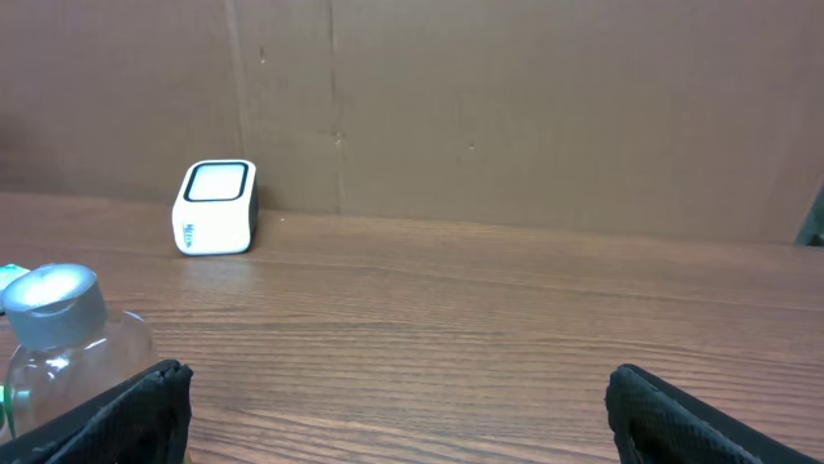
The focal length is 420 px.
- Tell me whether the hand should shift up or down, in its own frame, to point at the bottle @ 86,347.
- Down.
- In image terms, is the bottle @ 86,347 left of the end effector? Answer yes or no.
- yes
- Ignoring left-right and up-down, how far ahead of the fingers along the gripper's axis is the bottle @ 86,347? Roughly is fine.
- Roughly 7 cm.
